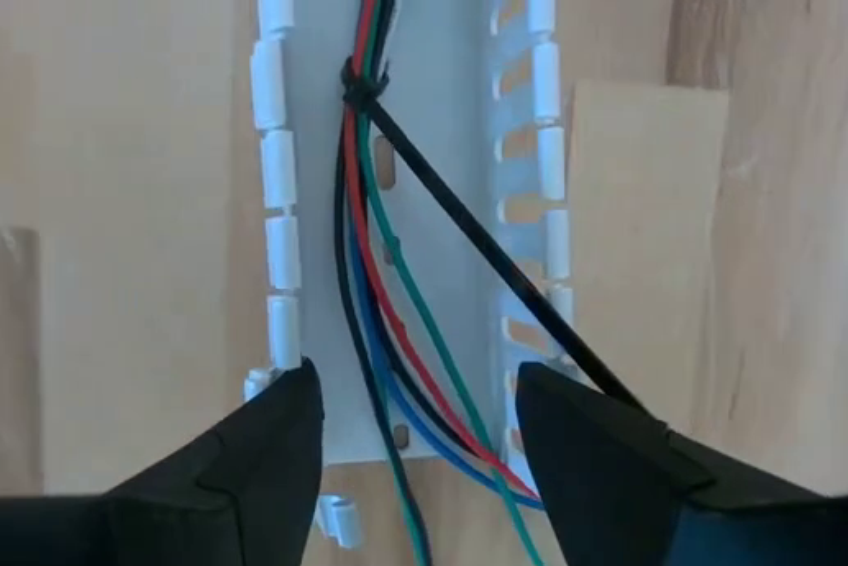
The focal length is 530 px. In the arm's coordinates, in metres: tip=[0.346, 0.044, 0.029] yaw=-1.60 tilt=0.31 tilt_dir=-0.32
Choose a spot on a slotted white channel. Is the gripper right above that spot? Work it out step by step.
Slotted white channel: pixel (405, 246)
Going straight down, the gripper lands at: (407, 361)
Error right in the image ≈ 0.000 m
Error up in the image ≈ 0.030 m
Image right, in the arm's axes = (cos(yaw), sin(yaw)) = (cos(-1.60), sin(-1.60)) = (-0.029, -1.000)
Image up, in the arm's axes = (-sin(yaw), cos(yaw)) = (1.000, -0.029)
Move = error right · image right + error up · image up = 0.000 · (-0.029, -1.000) + 0.030 · (1.000, -0.029) = (0.030, -0.001) m
Target = tip + move = (0.346, 0.044) + (0.030, -0.001) = (0.376, 0.043) m
Distance to move = √(0.030² + (-0.001)²) = 0.030 m
Lined up (within 0.02 m)? 0.030 ≥ 0.02, so no
